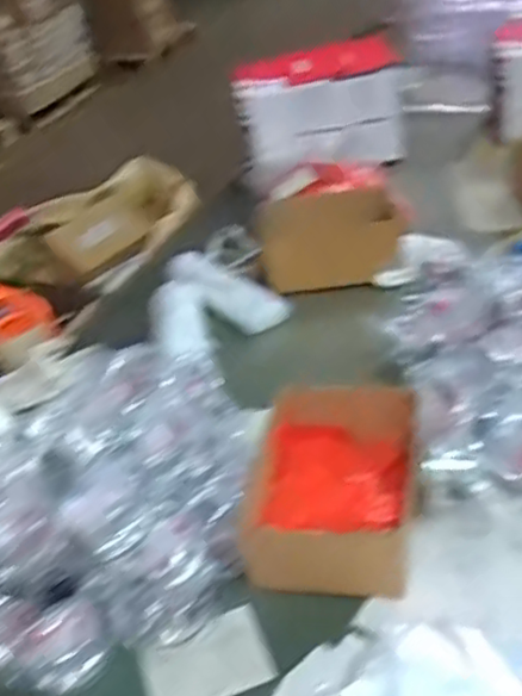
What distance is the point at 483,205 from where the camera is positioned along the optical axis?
4.367ft

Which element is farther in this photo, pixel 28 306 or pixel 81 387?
pixel 28 306

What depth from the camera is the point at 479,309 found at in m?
0.867

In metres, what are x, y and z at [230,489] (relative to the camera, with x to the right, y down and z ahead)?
(-0.029, 0.137, 0.734)

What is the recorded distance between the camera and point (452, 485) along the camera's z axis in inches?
27.94

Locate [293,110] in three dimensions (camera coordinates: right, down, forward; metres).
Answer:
(0.059, -0.416, 1.379)

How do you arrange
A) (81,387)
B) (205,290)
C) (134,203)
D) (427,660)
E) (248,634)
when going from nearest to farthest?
(427,660), (248,634), (81,387), (205,290), (134,203)

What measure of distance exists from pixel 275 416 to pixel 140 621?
239mm

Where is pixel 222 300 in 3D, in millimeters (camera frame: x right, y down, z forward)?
(-52, -63, 1056)

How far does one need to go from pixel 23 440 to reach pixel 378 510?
35.9 cm

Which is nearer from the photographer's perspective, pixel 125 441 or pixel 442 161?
pixel 125 441

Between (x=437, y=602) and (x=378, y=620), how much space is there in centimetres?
5.5

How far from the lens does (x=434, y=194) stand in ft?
4.572

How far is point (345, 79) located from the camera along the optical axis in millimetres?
1351

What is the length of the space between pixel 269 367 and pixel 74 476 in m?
0.411

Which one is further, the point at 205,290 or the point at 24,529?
the point at 205,290

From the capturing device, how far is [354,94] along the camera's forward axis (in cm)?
136.5

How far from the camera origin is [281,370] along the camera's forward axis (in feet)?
3.441

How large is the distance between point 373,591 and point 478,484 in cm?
14.2

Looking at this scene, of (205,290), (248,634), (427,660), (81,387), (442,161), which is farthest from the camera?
(442,161)

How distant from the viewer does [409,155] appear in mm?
1432

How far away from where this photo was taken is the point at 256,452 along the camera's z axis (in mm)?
757

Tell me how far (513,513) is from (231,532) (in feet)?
0.895
